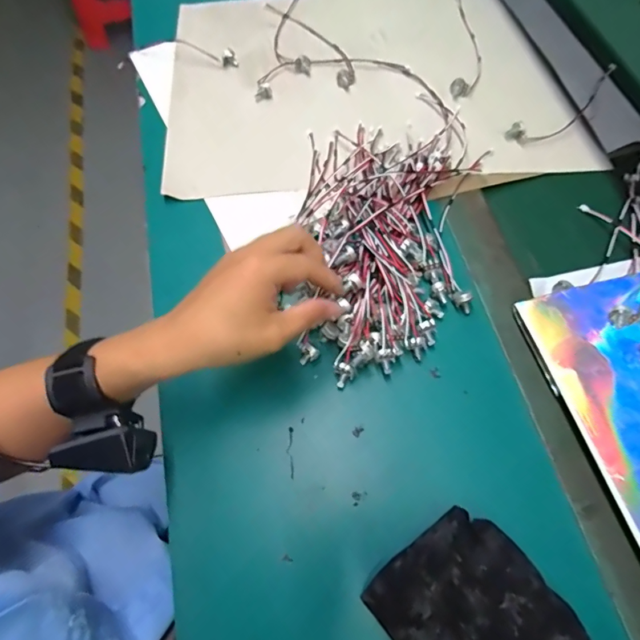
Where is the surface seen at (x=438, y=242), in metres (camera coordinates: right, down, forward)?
(0.116, -0.076, 0.424)

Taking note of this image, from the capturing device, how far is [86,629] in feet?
0.81

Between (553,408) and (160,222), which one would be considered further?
(160,222)

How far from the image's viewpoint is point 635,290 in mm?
380

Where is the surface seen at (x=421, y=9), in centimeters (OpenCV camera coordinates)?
(13.4, -41.3, 57.3)

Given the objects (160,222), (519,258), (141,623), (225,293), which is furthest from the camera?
(160,222)

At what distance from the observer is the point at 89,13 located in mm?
1618

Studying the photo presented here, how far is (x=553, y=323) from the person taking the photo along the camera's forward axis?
37.4 cm

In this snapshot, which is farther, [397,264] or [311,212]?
[311,212]

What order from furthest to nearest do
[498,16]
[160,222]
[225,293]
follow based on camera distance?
[498,16] → [160,222] → [225,293]

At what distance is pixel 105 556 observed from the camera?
36.2 centimetres

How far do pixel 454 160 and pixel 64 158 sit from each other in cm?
153.8

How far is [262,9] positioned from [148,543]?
66.6 cm

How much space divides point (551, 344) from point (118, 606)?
406 millimetres

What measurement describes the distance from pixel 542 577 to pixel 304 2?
0.71 metres

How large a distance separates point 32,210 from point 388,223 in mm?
1528

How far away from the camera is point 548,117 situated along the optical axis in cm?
49.6

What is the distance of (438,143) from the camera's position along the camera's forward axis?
45.9cm

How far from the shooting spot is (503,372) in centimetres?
37.7

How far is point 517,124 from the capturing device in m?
0.48

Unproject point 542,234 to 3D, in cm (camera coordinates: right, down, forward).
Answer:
(22.9, -8.8, 44.4)

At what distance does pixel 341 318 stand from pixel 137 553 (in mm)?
271
